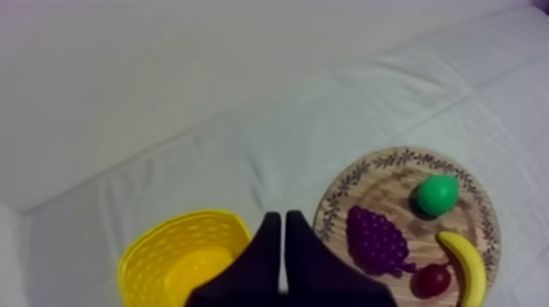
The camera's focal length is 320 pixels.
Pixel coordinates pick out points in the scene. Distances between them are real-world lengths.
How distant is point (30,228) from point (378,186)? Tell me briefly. 71.4 centimeters or so.
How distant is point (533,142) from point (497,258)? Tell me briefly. 30.6 centimeters or so.
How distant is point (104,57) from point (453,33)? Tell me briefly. 82.6 centimeters or so.
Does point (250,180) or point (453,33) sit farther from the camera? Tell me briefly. My answer is point (453,33).
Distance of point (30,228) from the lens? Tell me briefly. The camera is 52.3 centimeters from point (30,228).
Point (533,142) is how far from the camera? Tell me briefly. Its depth is about 52.3 centimeters.
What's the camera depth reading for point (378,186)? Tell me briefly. Looks like 51.1 centimeters.
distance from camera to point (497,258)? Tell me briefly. The depth is 41.1 centimeters.
